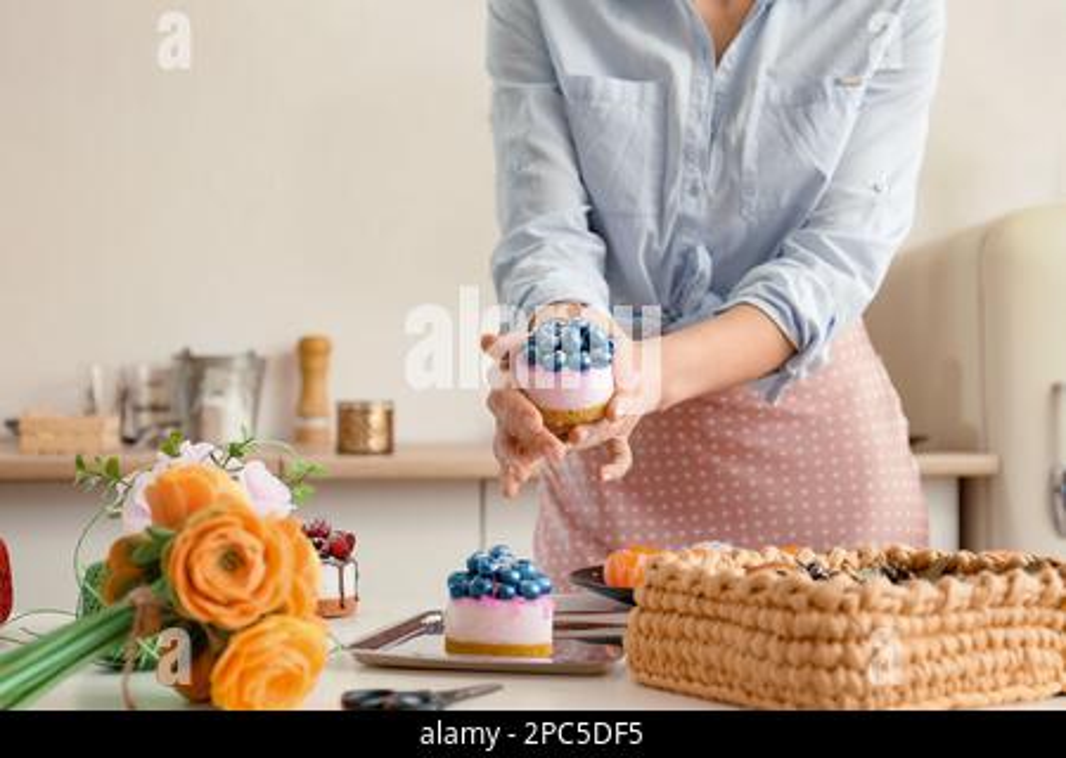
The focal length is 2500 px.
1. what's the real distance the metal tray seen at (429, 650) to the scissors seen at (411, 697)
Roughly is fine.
It's about 0.2 metres.
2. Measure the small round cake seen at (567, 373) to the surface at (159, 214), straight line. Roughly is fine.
Approximately 1.9 metres.
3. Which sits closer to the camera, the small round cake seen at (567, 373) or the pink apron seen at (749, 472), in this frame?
Going with the small round cake.
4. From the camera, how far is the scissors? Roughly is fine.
I'd estimate 1.6 metres.
